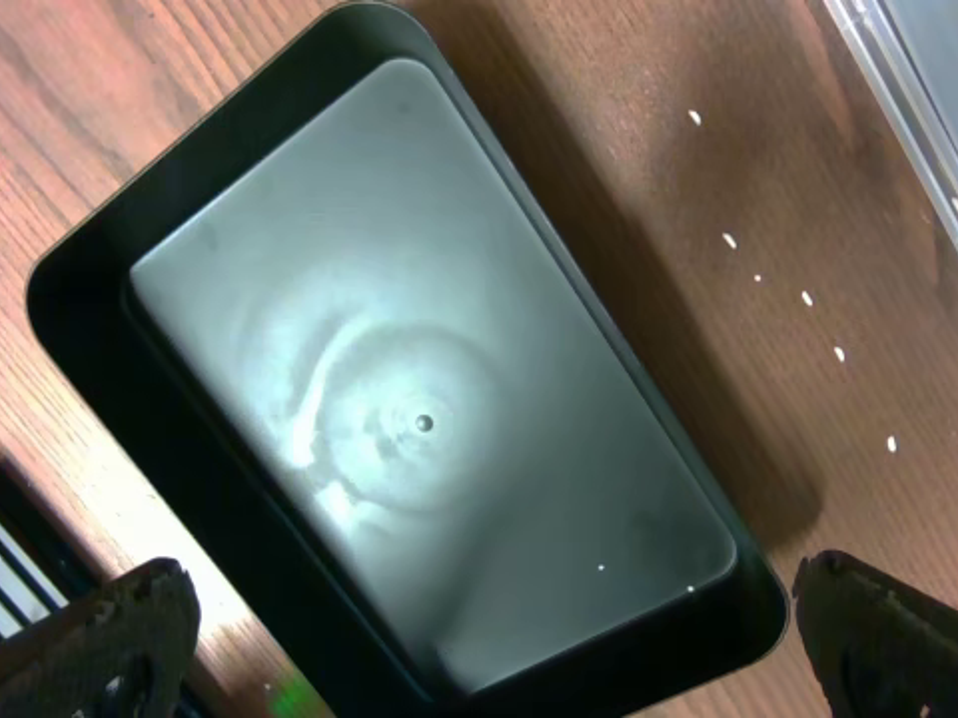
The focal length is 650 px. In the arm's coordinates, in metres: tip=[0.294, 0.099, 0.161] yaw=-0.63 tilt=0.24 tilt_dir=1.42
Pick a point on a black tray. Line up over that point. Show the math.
Black tray: pixel (470, 529)
Going straight down, the gripper lands at: (536, 343)
Offset right in the image ≈ -0.027 m
Offset up in the image ≈ -0.085 m
Image right, in the arm's axes = (cos(yaw), sin(yaw)) = (cos(-0.63), sin(-0.63)) = (0.808, -0.589)
Image up, in the arm's axes = (-sin(yaw), cos(yaw)) = (0.589, 0.808)
Move = offset right × image right + offset up × image up = -0.027 × (0.808, -0.589) + (-0.085) × (0.589, 0.808) = (-0.072, -0.053) m
Target = tip + move = (0.294, 0.099) + (-0.072, -0.053) = (0.222, 0.046) m
Distance to move = √((-0.072)² + (-0.053)²) = 0.089 m
Already lined up (within 0.02 m)? 0.089 ≥ 0.02, so no
